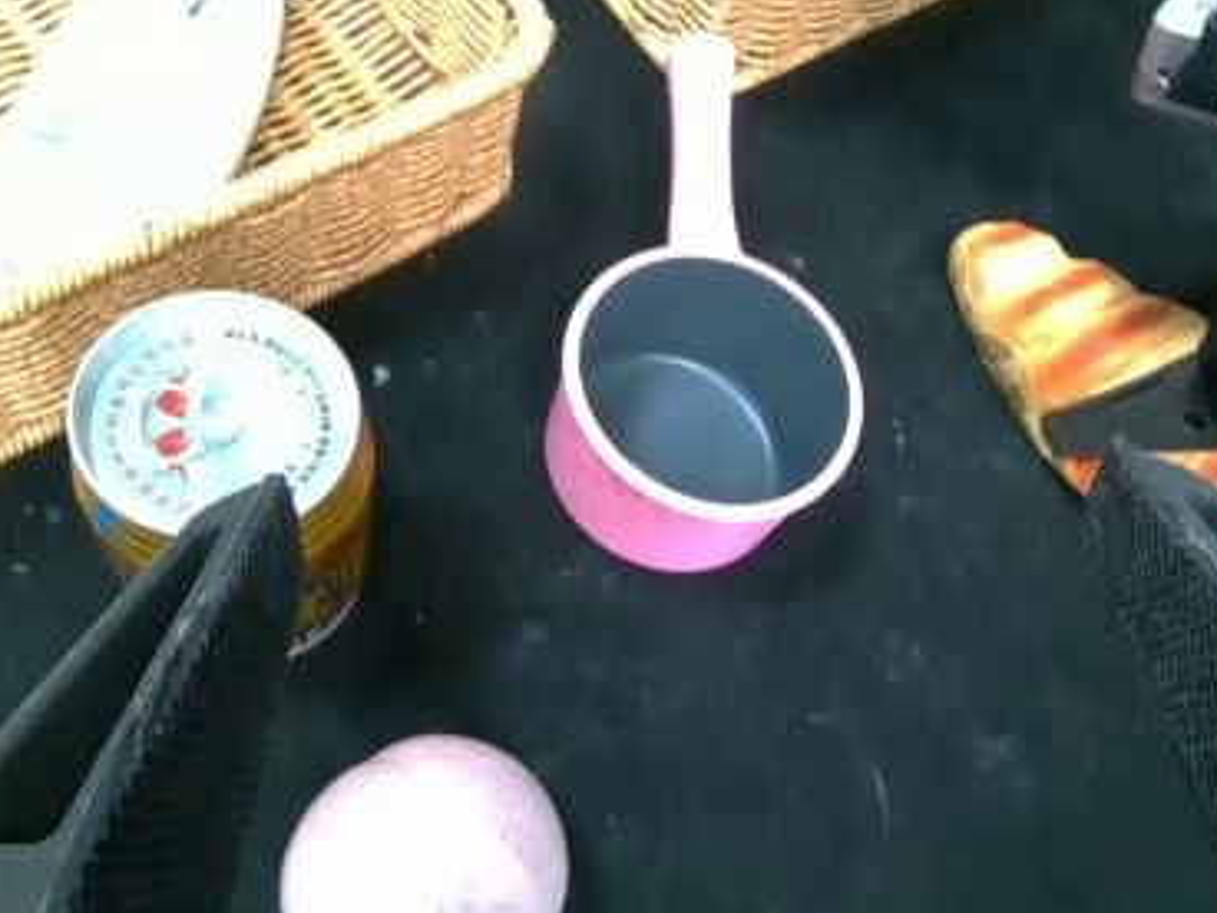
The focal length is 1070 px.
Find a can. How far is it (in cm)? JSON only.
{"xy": [213, 385], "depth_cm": 23.3}
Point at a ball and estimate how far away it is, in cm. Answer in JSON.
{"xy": [424, 861], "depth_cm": 24.2}
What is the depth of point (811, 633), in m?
0.339
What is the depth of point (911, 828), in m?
0.322
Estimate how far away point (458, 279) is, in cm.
35.8
